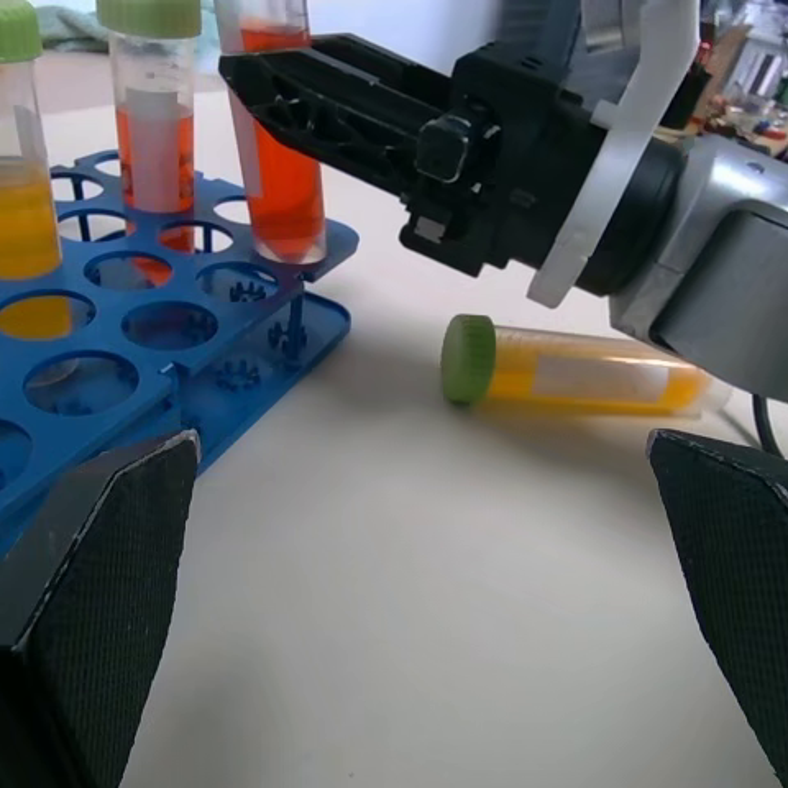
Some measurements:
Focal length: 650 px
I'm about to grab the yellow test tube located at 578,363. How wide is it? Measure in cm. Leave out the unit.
3.2
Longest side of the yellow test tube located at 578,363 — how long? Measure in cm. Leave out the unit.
10.9
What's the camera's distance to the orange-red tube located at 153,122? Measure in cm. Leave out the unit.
23.5
